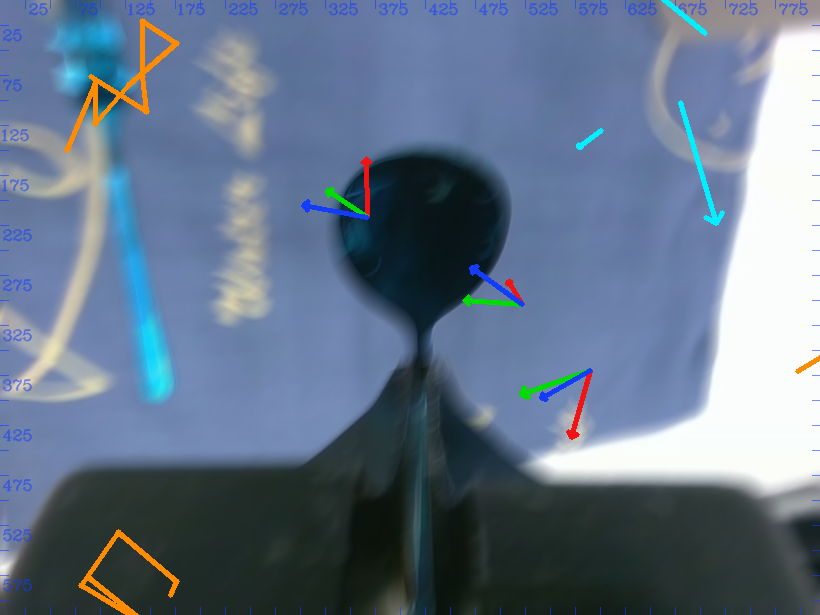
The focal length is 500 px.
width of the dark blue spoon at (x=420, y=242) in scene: 42 mm
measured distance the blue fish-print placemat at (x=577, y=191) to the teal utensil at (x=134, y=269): 285 mm
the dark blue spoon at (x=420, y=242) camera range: 126 mm
